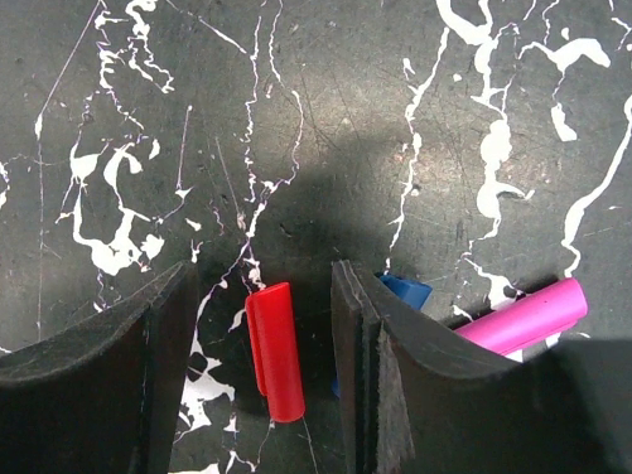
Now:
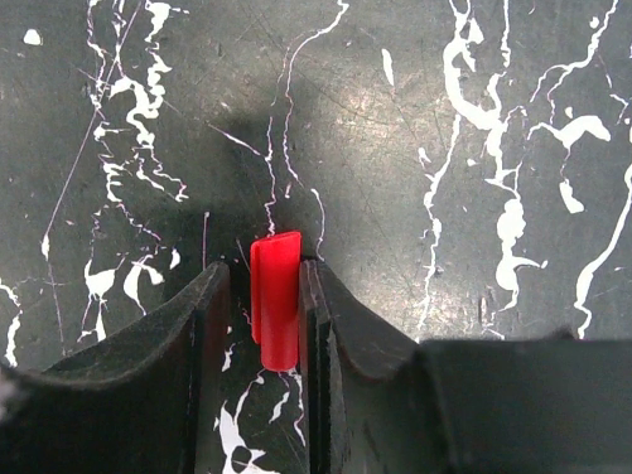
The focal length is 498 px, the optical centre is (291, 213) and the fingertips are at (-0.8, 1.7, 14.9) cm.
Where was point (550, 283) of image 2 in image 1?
[535, 215]
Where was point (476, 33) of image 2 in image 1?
out of view
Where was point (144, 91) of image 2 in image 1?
out of view
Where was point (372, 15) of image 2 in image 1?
out of view
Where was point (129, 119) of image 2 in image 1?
[128, 10]
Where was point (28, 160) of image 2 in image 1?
[33, 42]
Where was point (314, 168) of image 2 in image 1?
[297, 70]
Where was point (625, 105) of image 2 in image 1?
[627, 30]
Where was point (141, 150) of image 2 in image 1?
[136, 40]
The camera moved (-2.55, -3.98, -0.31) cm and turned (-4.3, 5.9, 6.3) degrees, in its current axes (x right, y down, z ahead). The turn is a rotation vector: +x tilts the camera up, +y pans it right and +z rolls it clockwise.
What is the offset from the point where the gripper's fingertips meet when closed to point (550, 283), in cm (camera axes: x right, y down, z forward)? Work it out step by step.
Same point in image 1: (535, 215)
Lens distortion: small
Without the rotation = (535, 215) rotated by (4.3, -5.9, -6.3) degrees = (472, 155)
Parallax in y = 155 − 283 = -128 px
Pixels from centre = 155 − 213 = -58 px
Depth = (focal length × move down − pixels from centre × move ahead) / parallax = (498 × (-3.98) − (-58) × (-0.31)) / (-128) = (-1982.04 − 17.98) / (-128) = -2000.02 / (-128) = 15.6 cm
Right of the camera = (x − centre x) × depth / focal length = (550 − 291) × 15.6 / 498 = 8.1 cm
Down from the camera = (y − centre y) × depth / focal length = (283 − 213) × 15.6 / 498 = 2.2 cm
From the fingertips = (right, down, depth) − fingertips = (8.1, 2.2, 15.6) − (-0.8, 1.7, 14.9) = (8.9, 0.5, 0.7) cm
Is that point where the fingertips would close? no
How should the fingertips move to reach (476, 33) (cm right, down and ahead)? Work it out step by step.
Same point in image 1: out of view, so can't triangulate
Depth ≈ 14.3 cm
Right of the camera = (x − centre x) × depth / focal length = (476 − 291) × 14.3 / 498 = 5.3 cm
Down from the camera = (y − centre y) × depth / focal length = (33 − 213) × 14.3 / 498 = -5.2 cm
From the fingertips = (right, down, depth) − fingertips = (5.3, -5.2, 14.3) − (-0.8, 1.7, 14.9) = (6.1, -6.9, -0.6) cm
Is that point where the fingertips would close? no
